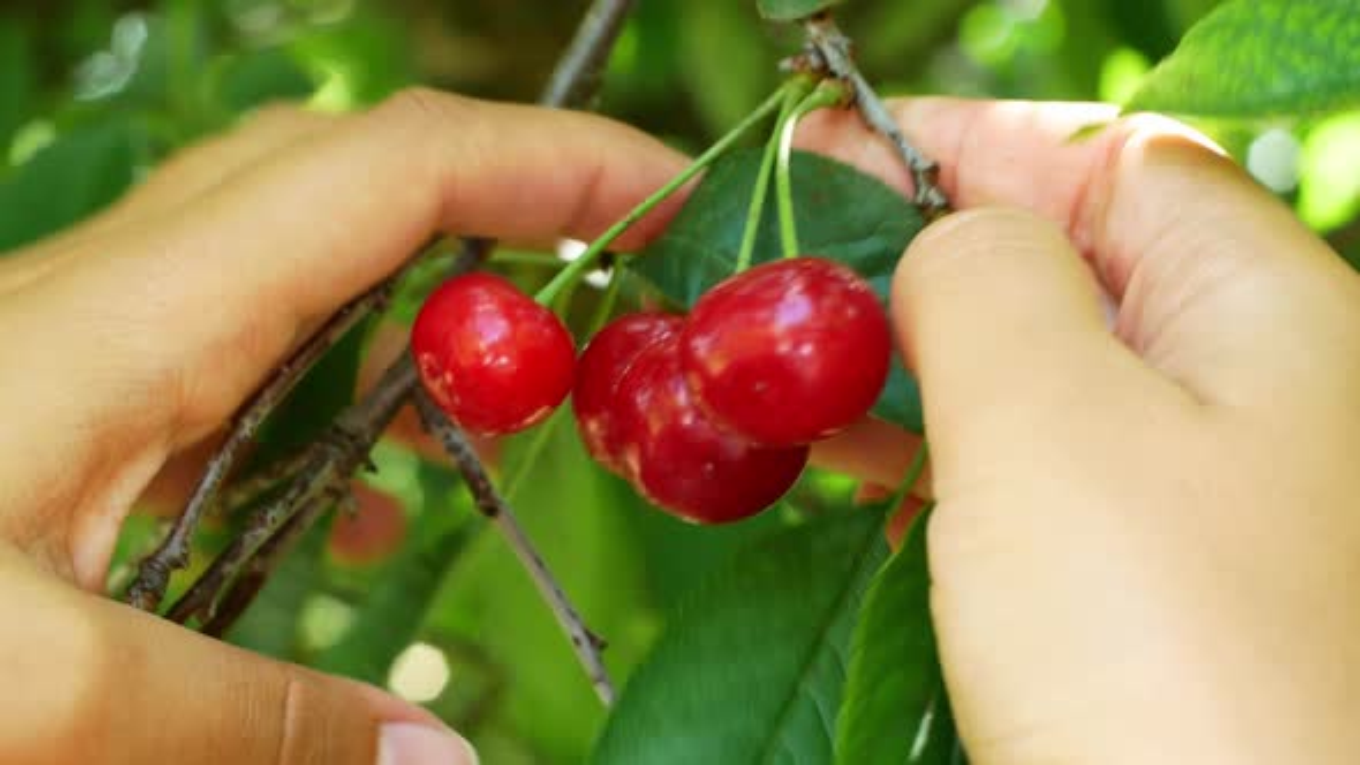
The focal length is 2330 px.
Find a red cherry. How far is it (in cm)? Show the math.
Location: (787, 351)
Edges: (685, 372), (888, 330)
Size in pixels = √((888 − 685)² + (372 − 330)²) = 207 px
Physical size ≈ 1.9 cm
Distance = focal length × physical size / size in pixels = 2330 × 1.9 / 207 = 21.4 cm
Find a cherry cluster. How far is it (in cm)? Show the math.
Location: (674, 376)
Edges: (420, 372), (881, 385)
Size in pixels = √((881 − 420)² + (385 − 372)²) = 461 px
Physical size ≈ 4.5 cm
Distance = focal length × physical size / size in pixels = 2330 × 4.5 / 461 = 22.7 cm
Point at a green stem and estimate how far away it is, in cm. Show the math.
Location: (658, 199)
Edges: (538, 300), (796, 81)
Size in pixels = √((796 − 538)² + (300 − 81)²) = 338 px
Physical size ≈ 3.5 cm
Distance = focal length × physical size / size in pixels = 2330 × 3.5 / 338 = 24.1 cm
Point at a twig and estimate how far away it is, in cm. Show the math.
Location: (243, 438)
Edges: (127, 600), (413, 259)
Size in pixels = √((413 − 127)² + (600 − 259)²) = 445 px
Physical size ≈ 4.6 cm
Distance = focal length × physical size / size in pixels = 2330 × 4.6 / 445 = 24.1 cm
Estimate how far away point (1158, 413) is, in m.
0.199
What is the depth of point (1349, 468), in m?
0.203
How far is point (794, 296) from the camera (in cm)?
21.3
